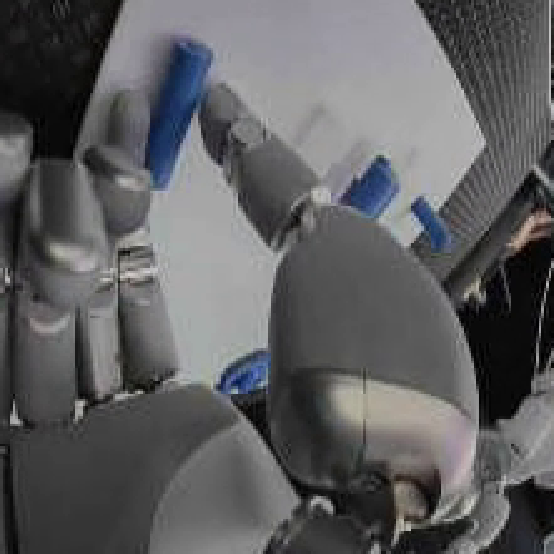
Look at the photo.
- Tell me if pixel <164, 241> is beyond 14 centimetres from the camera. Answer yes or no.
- yes
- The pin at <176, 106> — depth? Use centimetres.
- 11.4 centimetres
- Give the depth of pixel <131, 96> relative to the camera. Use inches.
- 4.1 inches
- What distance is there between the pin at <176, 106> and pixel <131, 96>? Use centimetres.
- 1.8 centimetres
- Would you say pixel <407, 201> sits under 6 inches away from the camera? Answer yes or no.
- no
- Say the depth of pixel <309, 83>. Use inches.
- 6.0 inches
